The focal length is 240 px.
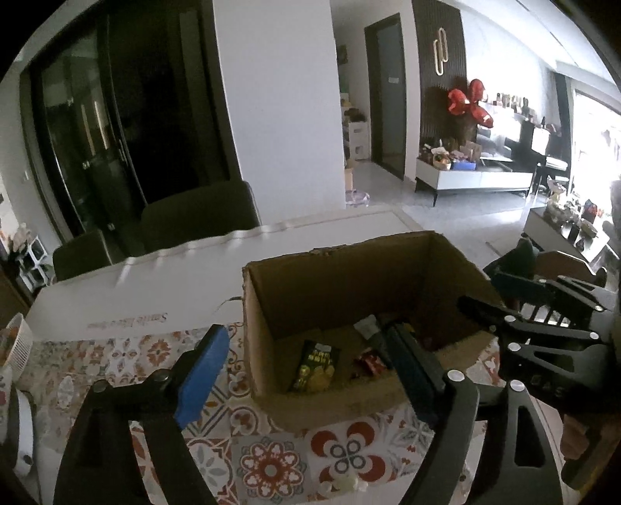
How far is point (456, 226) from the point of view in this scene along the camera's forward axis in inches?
71.13

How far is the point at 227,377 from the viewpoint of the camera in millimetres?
301

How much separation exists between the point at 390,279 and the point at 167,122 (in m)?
1.479

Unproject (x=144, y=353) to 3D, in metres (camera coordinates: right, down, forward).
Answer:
(-0.290, 0.158, 0.332)

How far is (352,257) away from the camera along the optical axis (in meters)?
0.261

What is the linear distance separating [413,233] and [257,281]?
18.8cm

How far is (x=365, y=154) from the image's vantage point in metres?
3.246

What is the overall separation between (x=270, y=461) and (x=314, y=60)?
1.449 m

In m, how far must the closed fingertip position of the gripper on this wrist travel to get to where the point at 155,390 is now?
0.087

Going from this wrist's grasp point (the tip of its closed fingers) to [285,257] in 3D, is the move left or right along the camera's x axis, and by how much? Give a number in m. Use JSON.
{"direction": "left", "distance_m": 0.023}

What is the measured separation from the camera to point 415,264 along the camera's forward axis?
28.7 cm

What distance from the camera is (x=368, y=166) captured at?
3048 mm

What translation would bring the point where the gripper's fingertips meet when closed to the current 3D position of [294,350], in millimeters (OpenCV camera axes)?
(-19, 85, 189)

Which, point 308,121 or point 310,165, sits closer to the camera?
point 308,121

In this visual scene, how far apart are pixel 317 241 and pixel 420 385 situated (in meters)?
0.465

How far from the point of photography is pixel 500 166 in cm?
200.6

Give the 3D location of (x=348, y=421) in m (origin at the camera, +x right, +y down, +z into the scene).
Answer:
(0.049, 0.190, 0.241)

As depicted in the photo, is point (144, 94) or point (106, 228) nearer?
point (144, 94)

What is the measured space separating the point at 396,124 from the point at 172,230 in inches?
112.64

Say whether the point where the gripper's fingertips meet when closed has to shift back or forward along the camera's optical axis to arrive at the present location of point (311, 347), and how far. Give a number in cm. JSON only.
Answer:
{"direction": "forward", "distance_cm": 16.5}

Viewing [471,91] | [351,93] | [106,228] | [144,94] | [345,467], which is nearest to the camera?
[345,467]

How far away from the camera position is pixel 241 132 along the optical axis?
107.3cm

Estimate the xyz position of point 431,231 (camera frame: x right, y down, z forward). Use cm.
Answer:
(15.2, -4.0, 26.3)

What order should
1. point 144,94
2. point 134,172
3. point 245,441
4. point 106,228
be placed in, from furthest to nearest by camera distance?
1. point 106,228
2. point 134,172
3. point 144,94
4. point 245,441

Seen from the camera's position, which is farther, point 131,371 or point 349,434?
point 131,371

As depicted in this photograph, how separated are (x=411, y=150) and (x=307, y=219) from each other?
2.237m

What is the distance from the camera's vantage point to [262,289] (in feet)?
0.872
